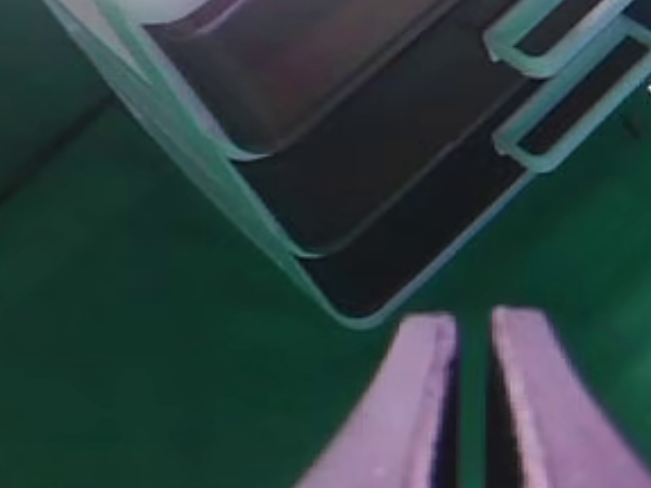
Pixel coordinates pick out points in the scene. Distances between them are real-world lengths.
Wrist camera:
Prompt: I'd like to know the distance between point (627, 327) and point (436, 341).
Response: ~49.4 cm

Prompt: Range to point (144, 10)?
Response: ~37.2 cm

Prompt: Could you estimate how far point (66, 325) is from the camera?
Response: ~67.4 cm

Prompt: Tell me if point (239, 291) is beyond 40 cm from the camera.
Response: yes

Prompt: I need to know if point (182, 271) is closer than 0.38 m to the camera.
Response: no

